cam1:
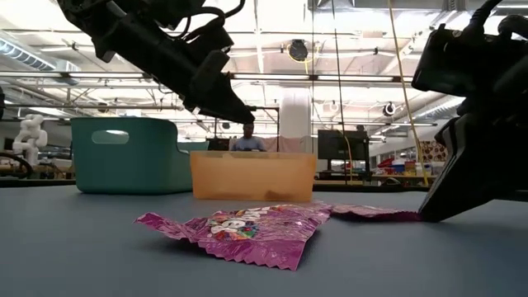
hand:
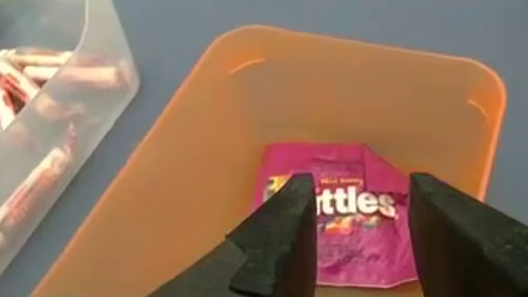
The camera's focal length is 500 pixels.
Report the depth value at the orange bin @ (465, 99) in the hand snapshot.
roughly 19.5 centimeters
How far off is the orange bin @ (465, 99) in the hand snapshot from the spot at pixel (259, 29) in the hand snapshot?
roughly 9.5 centimeters
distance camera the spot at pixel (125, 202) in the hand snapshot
roughly 19.2 centimeters
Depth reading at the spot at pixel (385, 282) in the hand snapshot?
roughly 20.6 centimeters
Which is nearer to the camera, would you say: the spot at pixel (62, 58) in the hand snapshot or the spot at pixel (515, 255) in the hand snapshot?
the spot at pixel (515, 255) in the hand snapshot
